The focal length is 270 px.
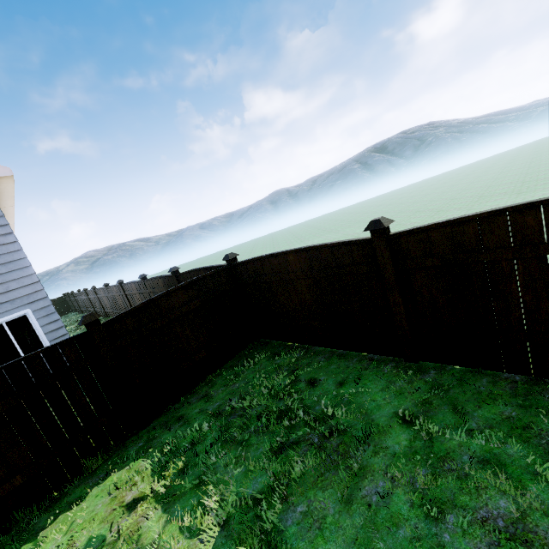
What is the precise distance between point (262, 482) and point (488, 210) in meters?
3.89

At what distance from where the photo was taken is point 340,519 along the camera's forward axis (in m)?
2.52

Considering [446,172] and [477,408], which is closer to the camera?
[477,408]

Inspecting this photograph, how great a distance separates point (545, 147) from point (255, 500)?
1761 inches

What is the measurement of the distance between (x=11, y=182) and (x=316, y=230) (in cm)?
2408

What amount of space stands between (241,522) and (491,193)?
2010cm

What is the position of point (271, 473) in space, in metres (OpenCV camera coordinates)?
(-0.03, 2.25, 3.10)

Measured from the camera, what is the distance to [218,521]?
2.87 metres

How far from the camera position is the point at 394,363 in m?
4.32

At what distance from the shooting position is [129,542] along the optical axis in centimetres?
298

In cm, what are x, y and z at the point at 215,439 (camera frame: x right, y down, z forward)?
(-85, 238, 395)

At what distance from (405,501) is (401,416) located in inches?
39.0

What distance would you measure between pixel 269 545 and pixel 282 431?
137 cm

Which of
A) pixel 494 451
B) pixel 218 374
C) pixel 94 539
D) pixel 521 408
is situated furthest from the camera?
pixel 218 374

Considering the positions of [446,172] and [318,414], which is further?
[446,172]

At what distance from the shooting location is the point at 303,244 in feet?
71.3

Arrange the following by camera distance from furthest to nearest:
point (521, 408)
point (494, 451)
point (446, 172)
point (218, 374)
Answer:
1. point (446, 172)
2. point (218, 374)
3. point (521, 408)
4. point (494, 451)

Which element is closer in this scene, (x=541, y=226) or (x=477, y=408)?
(x=541, y=226)

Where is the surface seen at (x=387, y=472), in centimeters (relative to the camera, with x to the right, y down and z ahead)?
(114, 200, 278)

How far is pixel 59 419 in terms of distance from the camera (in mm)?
4156

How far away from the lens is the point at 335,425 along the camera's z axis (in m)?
3.47

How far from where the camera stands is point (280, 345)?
619 centimetres

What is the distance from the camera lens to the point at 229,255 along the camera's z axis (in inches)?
252
